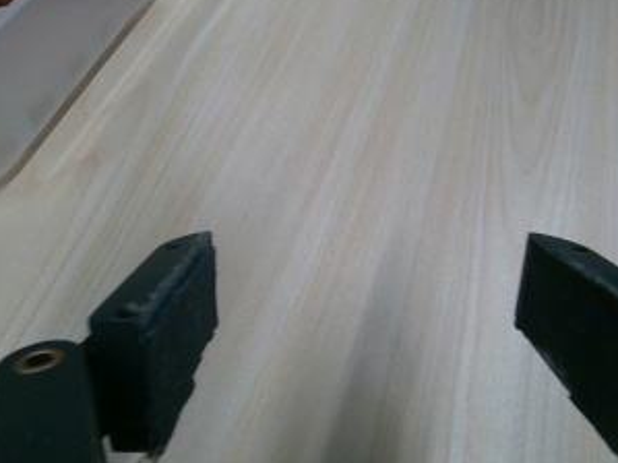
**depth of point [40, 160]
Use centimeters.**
17.6 cm from the camera.

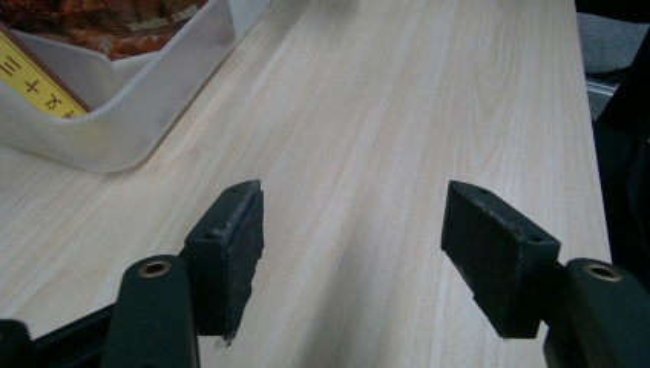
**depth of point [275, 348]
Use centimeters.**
14.2 cm from the camera.

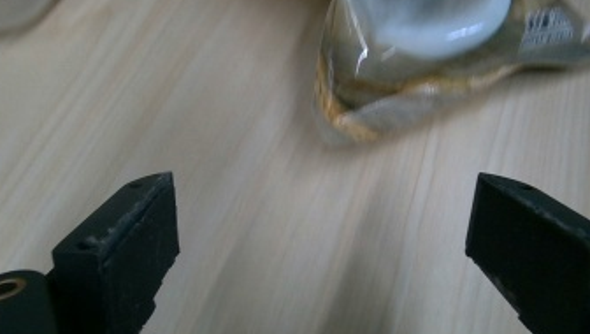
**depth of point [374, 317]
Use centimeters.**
12.3 cm from the camera.

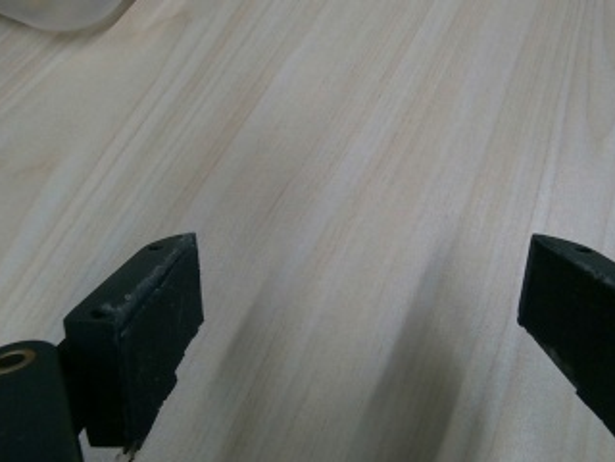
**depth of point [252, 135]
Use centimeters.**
14.7 cm from the camera.

